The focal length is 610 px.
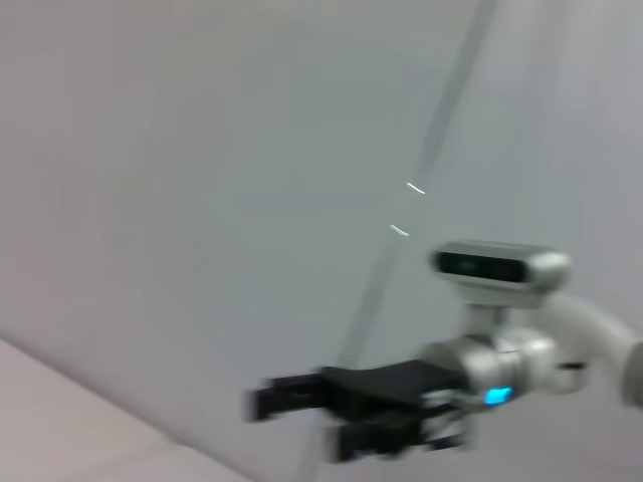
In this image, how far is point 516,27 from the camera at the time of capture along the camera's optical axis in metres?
0.807

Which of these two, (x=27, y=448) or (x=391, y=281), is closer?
(x=27, y=448)

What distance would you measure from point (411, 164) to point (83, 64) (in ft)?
1.659

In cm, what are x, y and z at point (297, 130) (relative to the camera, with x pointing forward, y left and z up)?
(85.1, 2.3, 16.0)

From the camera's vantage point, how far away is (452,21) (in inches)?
32.44

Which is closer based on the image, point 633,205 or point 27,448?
point 27,448

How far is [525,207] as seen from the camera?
78.5cm

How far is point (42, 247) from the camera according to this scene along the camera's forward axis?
90.6cm

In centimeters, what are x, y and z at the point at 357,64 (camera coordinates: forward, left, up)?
(84.3, -5.8, 24.8)

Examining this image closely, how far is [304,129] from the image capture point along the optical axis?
0.849m

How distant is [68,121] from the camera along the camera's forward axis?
912 mm

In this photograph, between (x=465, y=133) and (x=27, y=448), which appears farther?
(x=465, y=133)

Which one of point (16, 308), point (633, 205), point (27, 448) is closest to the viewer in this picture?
point (27, 448)

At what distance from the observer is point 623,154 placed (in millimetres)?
769

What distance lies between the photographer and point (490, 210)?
79.2cm

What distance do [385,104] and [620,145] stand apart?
29.9 cm

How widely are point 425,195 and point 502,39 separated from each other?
8.93 inches

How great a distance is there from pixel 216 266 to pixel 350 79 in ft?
1.044

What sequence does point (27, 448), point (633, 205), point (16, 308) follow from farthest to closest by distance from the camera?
point (16, 308) > point (633, 205) > point (27, 448)

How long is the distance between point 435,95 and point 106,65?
0.479m

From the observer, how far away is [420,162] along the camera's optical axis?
81.5 cm

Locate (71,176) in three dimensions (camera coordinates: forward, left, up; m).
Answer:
(0.905, 0.356, 0.101)

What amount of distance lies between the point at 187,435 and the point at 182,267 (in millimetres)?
230
